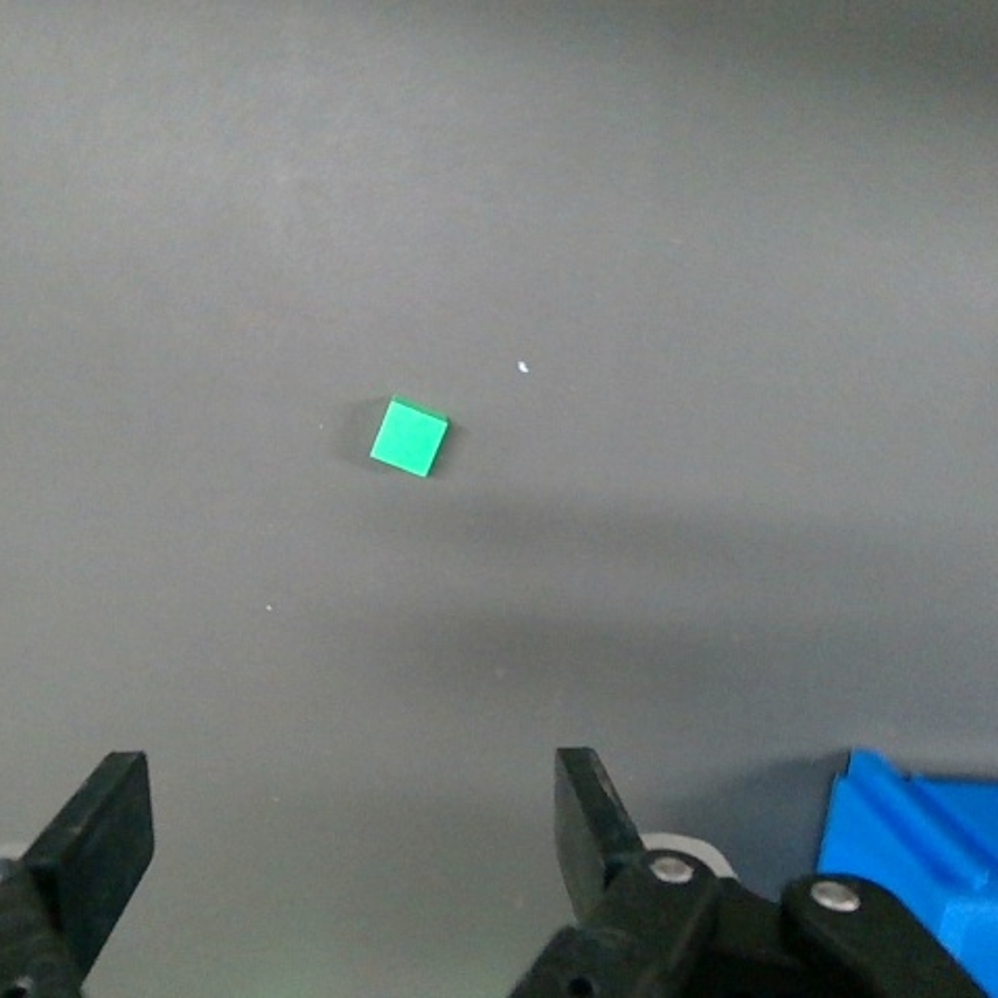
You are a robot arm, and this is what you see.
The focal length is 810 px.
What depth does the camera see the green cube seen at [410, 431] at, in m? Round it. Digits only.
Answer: 0.48
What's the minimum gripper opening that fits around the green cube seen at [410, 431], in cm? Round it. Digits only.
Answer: 4
